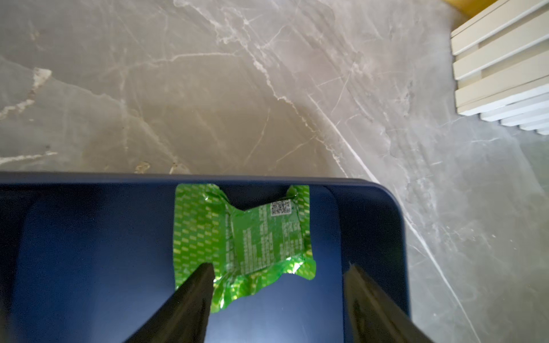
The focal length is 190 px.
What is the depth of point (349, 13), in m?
0.178
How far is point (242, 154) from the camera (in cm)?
13.6
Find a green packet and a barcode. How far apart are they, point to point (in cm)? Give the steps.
Green packet: at (254, 243), depth ≈ 11.2 cm
Barcode: at (281, 207), depth ≈ 12.0 cm
Offset in the image plane ≈ 2.4 cm
Depth offset = 12.0 - 11.2 = 0.8 cm
Distance = √(offset in the image plane² + depth offset²) = √(2.4² + 0.8²) = 2.5 cm
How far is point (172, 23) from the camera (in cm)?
13.1
